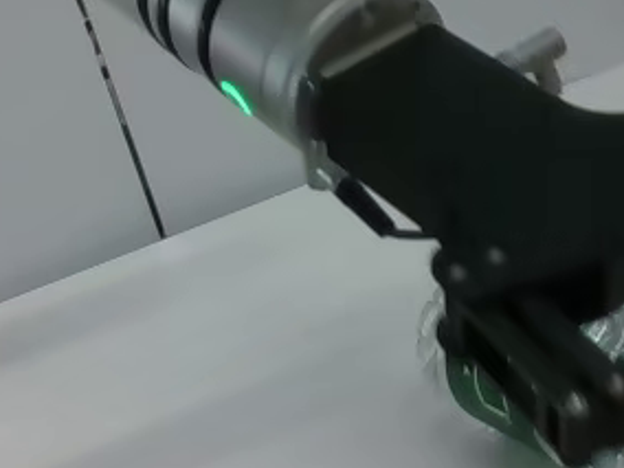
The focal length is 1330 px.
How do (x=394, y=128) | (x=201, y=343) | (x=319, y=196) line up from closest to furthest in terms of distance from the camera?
(x=394, y=128) < (x=201, y=343) < (x=319, y=196)

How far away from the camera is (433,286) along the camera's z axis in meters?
0.66

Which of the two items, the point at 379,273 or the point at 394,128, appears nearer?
the point at 394,128

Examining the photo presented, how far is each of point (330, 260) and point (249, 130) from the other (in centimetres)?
17.3

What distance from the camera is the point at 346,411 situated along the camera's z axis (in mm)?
579

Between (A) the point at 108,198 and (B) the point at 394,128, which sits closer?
(B) the point at 394,128

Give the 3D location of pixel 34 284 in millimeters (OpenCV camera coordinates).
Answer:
(-182, 33, 881)

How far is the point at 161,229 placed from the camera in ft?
2.97

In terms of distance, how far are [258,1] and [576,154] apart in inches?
4.25

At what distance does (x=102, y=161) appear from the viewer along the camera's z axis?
876 mm

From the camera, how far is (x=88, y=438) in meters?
0.63

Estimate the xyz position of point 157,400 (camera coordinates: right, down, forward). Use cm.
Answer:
(-7.4, 7.9, 64.4)

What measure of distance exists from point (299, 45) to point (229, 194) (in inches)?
21.64

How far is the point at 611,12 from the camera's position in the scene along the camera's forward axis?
3.110 ft

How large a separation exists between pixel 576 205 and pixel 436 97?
0.172 feet

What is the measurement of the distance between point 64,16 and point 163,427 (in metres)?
0.33

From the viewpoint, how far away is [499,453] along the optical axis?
51.2 centimetres

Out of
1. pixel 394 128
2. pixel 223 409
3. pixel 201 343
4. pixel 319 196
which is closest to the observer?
pixel 394 128

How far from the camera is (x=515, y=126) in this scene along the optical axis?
33.6 cm

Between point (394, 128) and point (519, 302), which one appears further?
point (394, 128)

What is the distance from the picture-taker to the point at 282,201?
88.0 cm

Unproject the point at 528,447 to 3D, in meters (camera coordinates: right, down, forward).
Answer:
(0.080, 0.079, 0.503)

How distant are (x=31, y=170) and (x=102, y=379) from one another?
0.721ft
